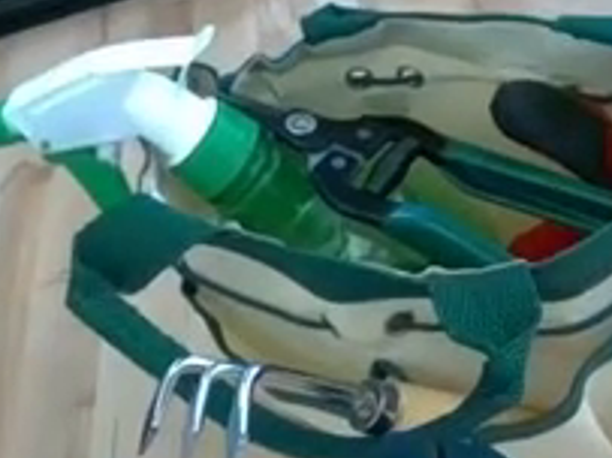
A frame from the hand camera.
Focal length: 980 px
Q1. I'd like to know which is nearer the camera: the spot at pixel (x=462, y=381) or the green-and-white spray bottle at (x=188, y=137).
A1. The spot at pixel (x=462, y=381).

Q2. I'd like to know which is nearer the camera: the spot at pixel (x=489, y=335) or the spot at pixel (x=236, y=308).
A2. The spot at pixel (x=489, y=335).

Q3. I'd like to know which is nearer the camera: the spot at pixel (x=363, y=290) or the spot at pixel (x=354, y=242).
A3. The spot at pixel (x=363, y=290).

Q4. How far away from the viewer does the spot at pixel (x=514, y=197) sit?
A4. About 30.8 centimetres.

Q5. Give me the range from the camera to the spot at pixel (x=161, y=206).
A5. About 28.5 centimetres.

